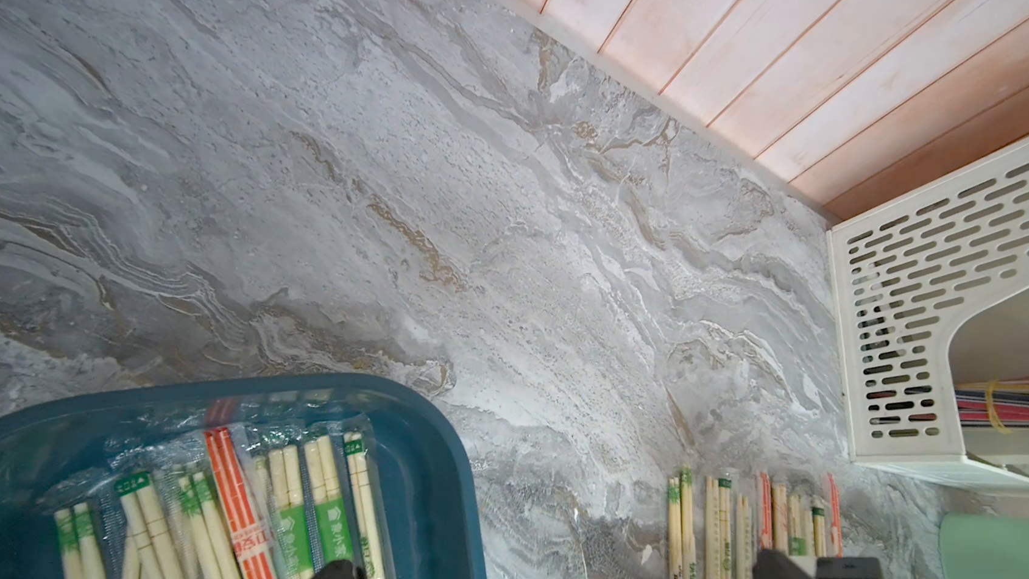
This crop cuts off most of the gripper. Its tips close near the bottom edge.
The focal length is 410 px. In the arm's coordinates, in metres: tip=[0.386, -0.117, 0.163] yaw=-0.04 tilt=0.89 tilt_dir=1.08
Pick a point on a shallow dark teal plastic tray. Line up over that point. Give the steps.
Shallow dark teal plastic tray: pixel (437, 509)
Where the gripper would land: (430, 520)
Error right in the picture ≈ 0.002 m
Error up in the picture ≈ 0.005 m
Picture right, in the arm's axes = (cos(yaw), sin(yaw)) = (cos(-0.04), sin(-0.04)) = (0.999, -0.040)
Picture up, in the arm's axes = (-sin(yaw), cos(yaw)) = (0.040, 0.999)
Move = error right * picture right + error up * picture up = 0.002 * (0.999, -0.040) + 0.005 * (0.040, 0.999) = (0.002, 0.005) m
New position = tip + move = (0.386, -0.117) + (0.002, 0.005) = (0.388, -0.112) m
Length of the move = sqrt(0.002^2 + 0.005^2) = 0.005 m
Lined up already (within 0.02 m)? 0.005 < 0.02, so yes
